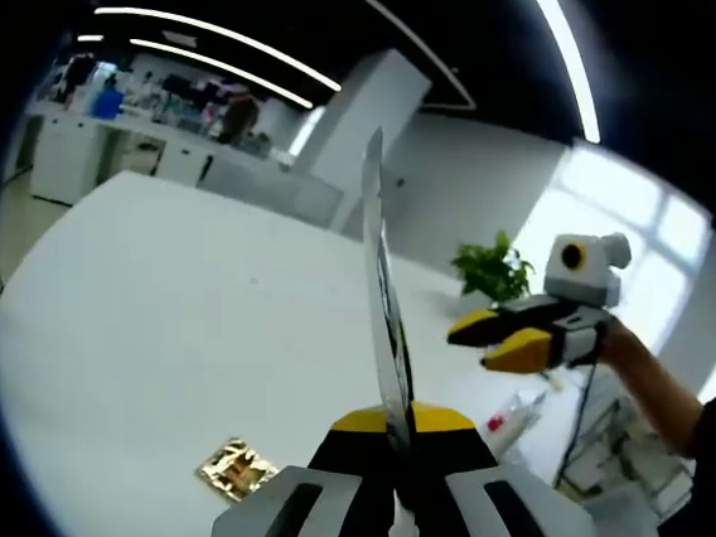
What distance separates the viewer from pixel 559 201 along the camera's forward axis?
75.20 inches

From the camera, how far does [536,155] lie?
210.6 centimetres

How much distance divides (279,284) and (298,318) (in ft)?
0.361

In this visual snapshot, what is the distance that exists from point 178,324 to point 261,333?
0.127 meters

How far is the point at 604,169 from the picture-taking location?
158.8 cm

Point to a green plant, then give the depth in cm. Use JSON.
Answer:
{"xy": [492, 269], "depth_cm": 93.7}

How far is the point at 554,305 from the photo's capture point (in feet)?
0.616

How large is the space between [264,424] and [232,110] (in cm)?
397.1

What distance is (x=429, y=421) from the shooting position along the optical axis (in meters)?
0.080

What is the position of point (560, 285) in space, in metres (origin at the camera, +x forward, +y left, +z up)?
(0.193, -0.183, -0.012)

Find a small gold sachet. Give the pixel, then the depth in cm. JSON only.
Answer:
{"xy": [236, 468], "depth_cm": 17.1}

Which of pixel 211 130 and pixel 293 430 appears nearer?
pixel 293 430

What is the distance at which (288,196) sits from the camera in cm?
128.7

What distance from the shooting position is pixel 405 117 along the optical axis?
2.593 meters

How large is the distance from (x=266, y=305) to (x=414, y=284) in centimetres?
73.1

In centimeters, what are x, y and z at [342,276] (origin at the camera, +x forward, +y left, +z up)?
(73.6, 4.3, -2.2)

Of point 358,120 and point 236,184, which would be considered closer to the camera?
point 236,184

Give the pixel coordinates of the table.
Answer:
[151, 308]

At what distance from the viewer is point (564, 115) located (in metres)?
1.879

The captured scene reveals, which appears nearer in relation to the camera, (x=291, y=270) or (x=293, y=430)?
(x=293, y=430)
